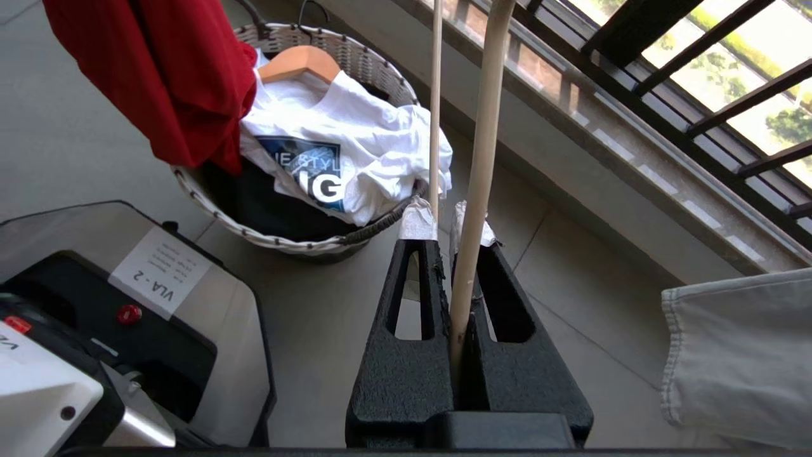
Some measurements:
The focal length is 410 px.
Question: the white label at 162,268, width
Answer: 9.9 cm

